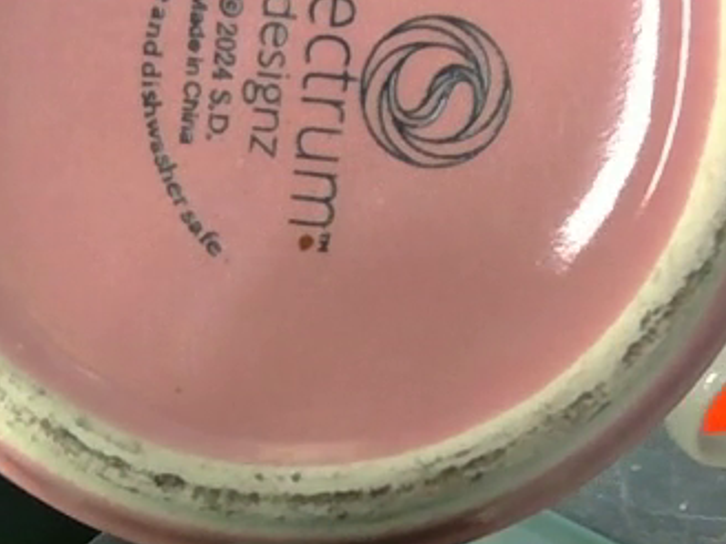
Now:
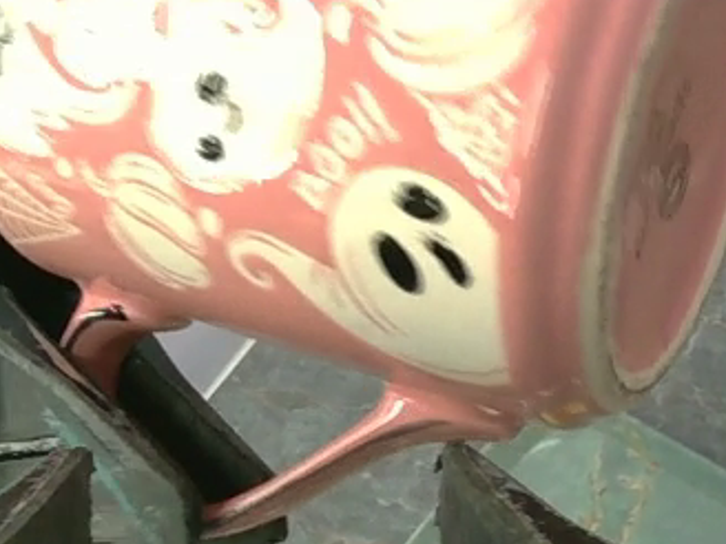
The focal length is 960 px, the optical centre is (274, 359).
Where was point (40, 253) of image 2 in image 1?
hidden
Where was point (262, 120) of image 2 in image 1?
hidden
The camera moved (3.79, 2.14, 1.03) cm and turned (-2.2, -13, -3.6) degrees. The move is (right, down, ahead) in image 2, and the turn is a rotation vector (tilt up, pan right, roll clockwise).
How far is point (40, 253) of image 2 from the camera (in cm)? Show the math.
Same point in image 1: hidden, so can't triangulate
Estimated depth ≈ 17.0 cm
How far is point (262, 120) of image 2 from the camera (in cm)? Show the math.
Same point in image 1: hidden, so can't triangulate
Estimated depth ≈ 12.6 cm
